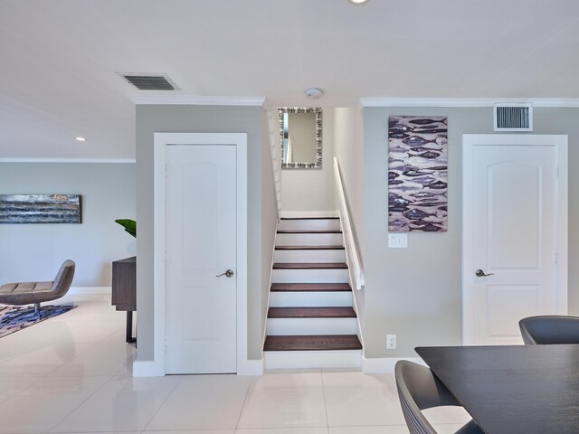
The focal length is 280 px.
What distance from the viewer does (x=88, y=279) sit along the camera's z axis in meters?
5.20

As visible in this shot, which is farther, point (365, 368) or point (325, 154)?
point (325, 154)

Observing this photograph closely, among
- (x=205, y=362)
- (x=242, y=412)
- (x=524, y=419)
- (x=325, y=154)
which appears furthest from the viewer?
(x=325, y=154)

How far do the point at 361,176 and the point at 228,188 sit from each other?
1250mm

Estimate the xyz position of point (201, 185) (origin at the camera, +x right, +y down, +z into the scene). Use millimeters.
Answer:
(-793, -280, 2521)

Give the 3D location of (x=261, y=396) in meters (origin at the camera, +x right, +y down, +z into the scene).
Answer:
(-0.22, 1.41, 2.21)

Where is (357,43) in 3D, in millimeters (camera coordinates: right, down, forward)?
(421, -1067, 1729)

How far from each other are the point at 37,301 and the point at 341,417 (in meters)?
4.53

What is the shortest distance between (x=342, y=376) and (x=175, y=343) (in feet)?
4.99

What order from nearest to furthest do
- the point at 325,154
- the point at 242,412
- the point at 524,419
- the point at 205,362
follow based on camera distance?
the point at 524,419
the point at 242,412
the point at 205,362
the point at 325,154

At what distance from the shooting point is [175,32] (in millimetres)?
1624

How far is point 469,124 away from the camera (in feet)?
8.48

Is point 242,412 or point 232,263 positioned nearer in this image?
point 242,412

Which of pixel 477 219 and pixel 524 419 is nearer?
pixel 524 419

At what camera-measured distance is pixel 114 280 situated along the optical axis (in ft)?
9.39

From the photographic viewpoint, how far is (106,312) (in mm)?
4301

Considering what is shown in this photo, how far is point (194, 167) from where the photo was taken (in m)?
2.52

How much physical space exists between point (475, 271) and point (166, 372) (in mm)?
2936

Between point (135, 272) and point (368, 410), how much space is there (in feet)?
7.94

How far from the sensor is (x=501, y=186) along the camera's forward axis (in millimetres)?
2559

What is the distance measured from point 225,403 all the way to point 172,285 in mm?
1057

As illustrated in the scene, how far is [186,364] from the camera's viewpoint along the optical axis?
99.0 inches

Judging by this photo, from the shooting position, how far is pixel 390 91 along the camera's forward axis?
241 centimetres
